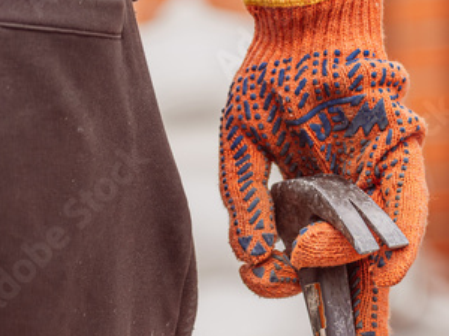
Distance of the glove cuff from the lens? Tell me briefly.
Maybe 1.25 m.
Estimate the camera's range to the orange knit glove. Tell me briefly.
It's roughly 1.26 m from the lens.
